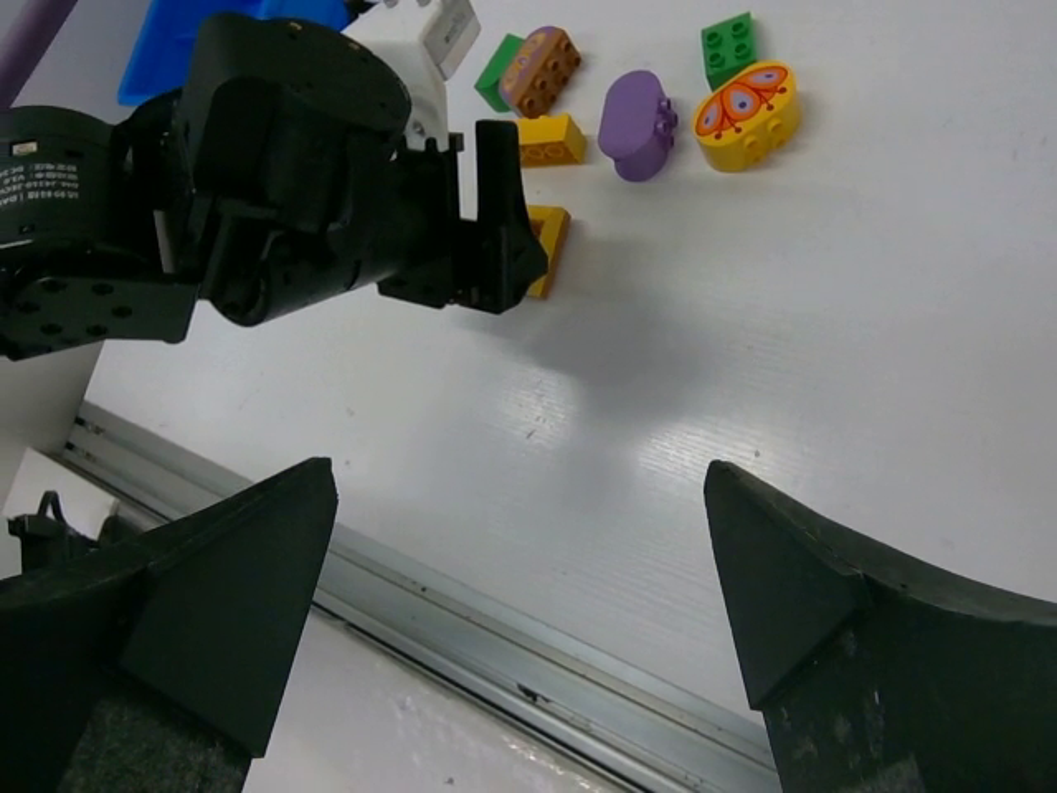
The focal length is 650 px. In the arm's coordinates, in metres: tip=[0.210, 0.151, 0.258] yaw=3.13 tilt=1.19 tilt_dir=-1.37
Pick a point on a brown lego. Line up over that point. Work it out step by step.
Brown lego: at (545, 61)
Where the gripper would land: (747, 531)
Error right in the picture ≈ -0.106 m
Error up in the picture ≈ 0.329 m
Picture right, in the arm's axes = (cos(yaw), sin(yaw)) = (cos(3.13), sin(3.13)) = (-1.000, 0.012)
Picture up, in the arm's axes = (-sin(yaw), cos(yaw)) = (-0.012, -1.000)
Move = error right · picture right + error up · picture up = -0.106 · (-1.000, 0.012) + 0.329 · (-0.012, -1.000) = (0.102, -0.330) m
Goal = tip + move = (0.210, 0.151) + (0.102, -0.330) = (0.312, -0.179) m
Distance to move = √(0.102² + (-0.330)²) = 0.345 m
Lined up already (within 0.02 m)? 0.345 ≥ 0.02, so no
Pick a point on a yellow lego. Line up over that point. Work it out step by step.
Yellow lego: at (750, 116)
Where the gripper would land: (747, 531)
Error right in the picture ≈ 0.028 m
Error up in the picture ≈ 0.235 m
Picture right, in the arm's axes = (cos(yaw), sin(yaw)) = (cos(3.13), sin(3.13)) = (-1.000, 0.012)
Picture up, in the arm's axes = (-sin(yaw), cos(yaw)) = (-0.012, -1.000)
Move = error right · picture right + error up · picture up = 0.028 · (-1.000, 0.012) + 0.235 · (-0.012, -1.000) = (-0.031, -0.235) m
Goal = tip + move = (0.210, 0.151) + (-0.031, -0.235) = (0.179, -0.084) m
Distance to move = √((-0.031)² + (-0.235)²) = 0.237 m
Lined up already (within 0.02 m)? 0.237 ≥ 0.02, so no
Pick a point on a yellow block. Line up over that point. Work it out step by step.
Yellow block: at (552, 222)
Where the gripper would land: (747, 531)
Error right in the picture ≈ -0.108 m
Error up in the picture ≈ 0.209 m
Picture right, in the arm's axes = (cos(yaw), sin(yaw)) = (cos(3.13), sin(3.13)) = (-1.000, 0.012)
Picture up, in the arm's axes = (-sin(yaw), cos(yaw)) = (-0.012, -1.000)
Move = error right · picture right + error up · picture up = -0.108 · (-1.000, 0.012) + 0.209 · (-0.012, -1.000) = (0.105, -0.210) m
Goal = tip + move = (0.210, 0.151) + (0.105, -0.210) = (0.315, -0.059) m
Distance to move = √(0.105² + (-0.210)²) = 0.235 m
Lined up already (within 0.02 m)? 0.235 ≥ 0.02, so no
